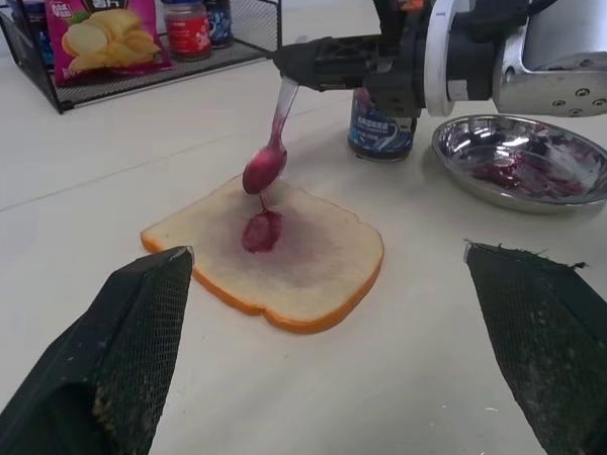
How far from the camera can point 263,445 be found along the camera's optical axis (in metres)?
0.17

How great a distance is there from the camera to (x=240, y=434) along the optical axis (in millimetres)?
169

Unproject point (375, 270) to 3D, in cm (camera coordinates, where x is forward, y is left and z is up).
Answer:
(23.9, -4.3, -2.6)

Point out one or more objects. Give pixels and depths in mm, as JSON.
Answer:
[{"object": "spoon", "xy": [275, 141], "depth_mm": 274}, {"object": "round metal dish", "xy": [451, 153], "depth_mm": 343}, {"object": "small jar", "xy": [379, 132], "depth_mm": 330}]

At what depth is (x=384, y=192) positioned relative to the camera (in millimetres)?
313

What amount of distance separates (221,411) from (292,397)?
33 mm

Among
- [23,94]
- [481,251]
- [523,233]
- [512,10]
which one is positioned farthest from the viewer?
[23,94]

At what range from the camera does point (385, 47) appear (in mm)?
233

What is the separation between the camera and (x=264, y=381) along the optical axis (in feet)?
0.62

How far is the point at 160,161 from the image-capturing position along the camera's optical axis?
0.34m

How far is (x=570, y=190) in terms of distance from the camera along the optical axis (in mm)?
317

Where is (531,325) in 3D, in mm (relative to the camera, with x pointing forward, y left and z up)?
(76, -43, -19)

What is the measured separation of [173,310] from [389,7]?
0.691 ft

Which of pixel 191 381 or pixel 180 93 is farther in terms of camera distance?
pixel 180 93

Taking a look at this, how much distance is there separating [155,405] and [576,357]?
2.93 inches

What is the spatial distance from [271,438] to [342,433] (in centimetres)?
3.0

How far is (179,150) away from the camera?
355 millimetres

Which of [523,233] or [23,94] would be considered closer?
[523,233]
